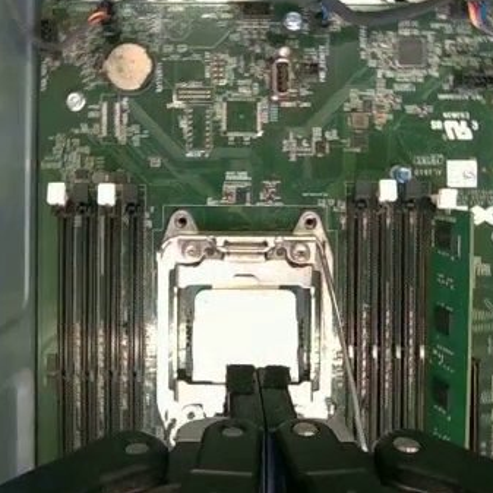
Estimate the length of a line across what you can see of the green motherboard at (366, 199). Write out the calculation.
True size ≈ 17.6 cm
Edges: (364, 436), (369, 29)
Size in the image = √((369 − 364)² + (436 − 29)²) = 407 px
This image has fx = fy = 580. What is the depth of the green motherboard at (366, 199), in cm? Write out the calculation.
Distance = focal length × true size ÷ size in the image = 580 × 17.6 ÷ 407 = 25.1 cm
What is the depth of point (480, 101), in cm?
25.2
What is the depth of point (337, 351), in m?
0.249
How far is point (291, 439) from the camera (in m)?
0.109
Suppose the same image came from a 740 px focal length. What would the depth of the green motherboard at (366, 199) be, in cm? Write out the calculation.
Distance = focal length × true size ÷ size in the image = 740 × 17.6 ÷ 407 = 32.0 cm
